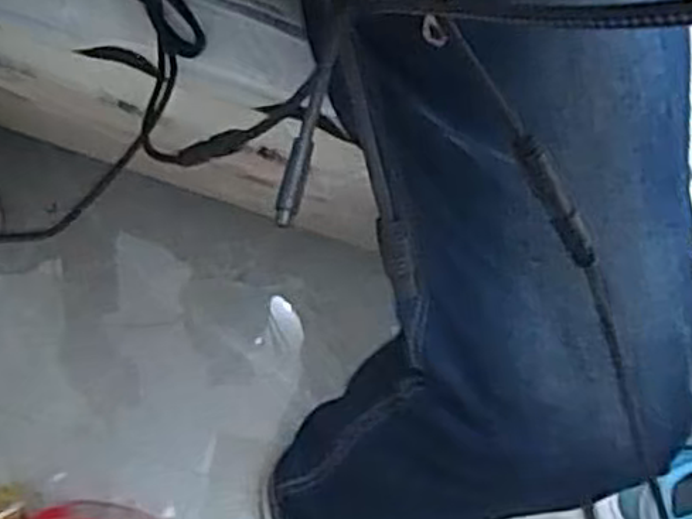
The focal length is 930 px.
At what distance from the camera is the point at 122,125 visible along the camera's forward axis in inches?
26.15

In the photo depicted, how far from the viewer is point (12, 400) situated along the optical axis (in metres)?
1.007

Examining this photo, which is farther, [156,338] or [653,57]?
[156,338]

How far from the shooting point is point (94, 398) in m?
1.027

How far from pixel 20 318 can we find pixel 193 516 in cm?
29.1

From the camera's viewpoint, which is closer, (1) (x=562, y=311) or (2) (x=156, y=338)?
(1) (x=562, y=311)

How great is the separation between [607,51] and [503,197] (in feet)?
0.289

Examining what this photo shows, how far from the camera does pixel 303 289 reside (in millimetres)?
1052

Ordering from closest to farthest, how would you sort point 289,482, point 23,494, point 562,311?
point 562,311 → point 289,482 → point 23,494

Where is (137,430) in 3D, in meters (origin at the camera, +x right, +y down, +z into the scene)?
(-0.234, 0.189, 1.026)

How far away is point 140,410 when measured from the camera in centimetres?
103.1

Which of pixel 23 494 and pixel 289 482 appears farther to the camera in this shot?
pixel 23 494

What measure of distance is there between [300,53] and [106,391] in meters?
0.577

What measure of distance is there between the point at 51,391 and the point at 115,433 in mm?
86

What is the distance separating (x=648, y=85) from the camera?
47.6cm

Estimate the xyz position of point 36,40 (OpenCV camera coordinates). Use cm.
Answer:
(-20.5, -14.5, 58.3)

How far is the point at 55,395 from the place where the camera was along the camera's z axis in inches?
40.17

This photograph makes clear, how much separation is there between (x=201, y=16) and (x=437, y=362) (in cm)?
26.6

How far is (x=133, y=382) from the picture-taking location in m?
1.037

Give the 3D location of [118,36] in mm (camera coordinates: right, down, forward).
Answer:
(-152, -148, 590)

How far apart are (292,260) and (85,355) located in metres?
0.257

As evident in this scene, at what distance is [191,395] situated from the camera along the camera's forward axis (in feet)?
3.401

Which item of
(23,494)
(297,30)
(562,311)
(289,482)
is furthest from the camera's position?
(23,494)
